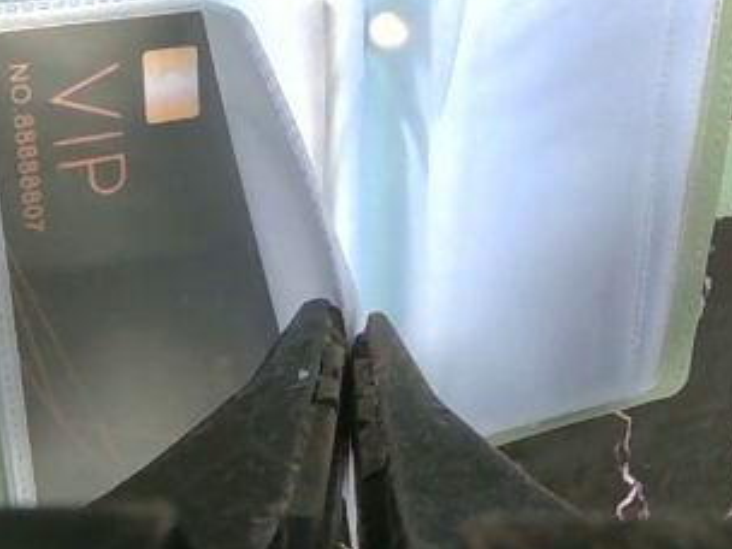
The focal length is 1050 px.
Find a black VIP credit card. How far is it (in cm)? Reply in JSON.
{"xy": [143, 307], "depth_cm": 16.5}
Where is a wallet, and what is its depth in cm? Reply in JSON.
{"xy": [205, 131], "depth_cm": 16.1}
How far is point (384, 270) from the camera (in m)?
0.181
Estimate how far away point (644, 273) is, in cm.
20.9
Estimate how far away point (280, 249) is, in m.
0.170
